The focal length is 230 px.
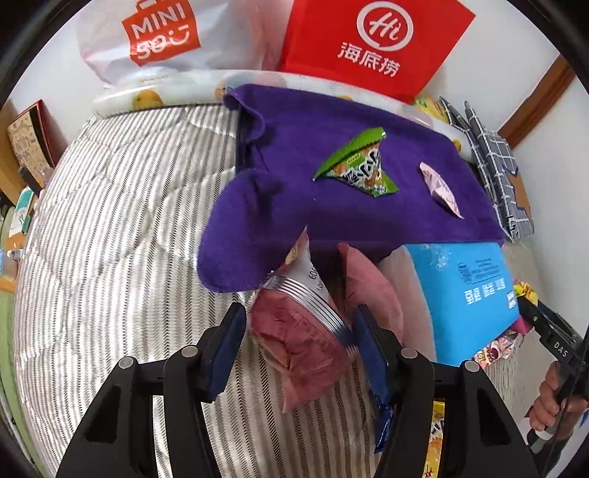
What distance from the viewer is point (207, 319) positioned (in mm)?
133

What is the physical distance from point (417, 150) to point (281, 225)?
25.9 cm

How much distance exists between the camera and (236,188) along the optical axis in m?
0.133

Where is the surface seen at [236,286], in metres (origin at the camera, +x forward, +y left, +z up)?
(0.138, 0.039, -0.023)

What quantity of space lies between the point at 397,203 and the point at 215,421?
0.245m

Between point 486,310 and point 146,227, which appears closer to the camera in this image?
point 486,310

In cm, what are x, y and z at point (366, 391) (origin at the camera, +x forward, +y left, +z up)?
(13.5, -4.8, -10.1)

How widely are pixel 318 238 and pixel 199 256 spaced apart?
8.9cm

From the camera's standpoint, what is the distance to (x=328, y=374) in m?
0.093

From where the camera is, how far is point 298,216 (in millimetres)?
178

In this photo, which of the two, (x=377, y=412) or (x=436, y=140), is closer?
(x=377, y=412)

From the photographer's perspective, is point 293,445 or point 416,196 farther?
point 416,196

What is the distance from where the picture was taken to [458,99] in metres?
0.370

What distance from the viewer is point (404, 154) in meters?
0.266

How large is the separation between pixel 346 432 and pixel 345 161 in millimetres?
212

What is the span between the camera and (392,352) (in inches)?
2.86

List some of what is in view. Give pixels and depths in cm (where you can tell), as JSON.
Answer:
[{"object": "small pink packet", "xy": [440, 189], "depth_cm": 22.8}, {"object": "green snack packet", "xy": [355, 163], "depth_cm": 17.9}, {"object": "white MINISO bag", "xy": [147, 33]}, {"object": "pink snack bag", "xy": [300, 331], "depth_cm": 8.9}, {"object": "blue tissue pack", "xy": [464, 298], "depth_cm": 11.7}, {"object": "purple towel", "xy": [302, 205], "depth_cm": 18.3}]

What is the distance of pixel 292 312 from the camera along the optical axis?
3.59 inches
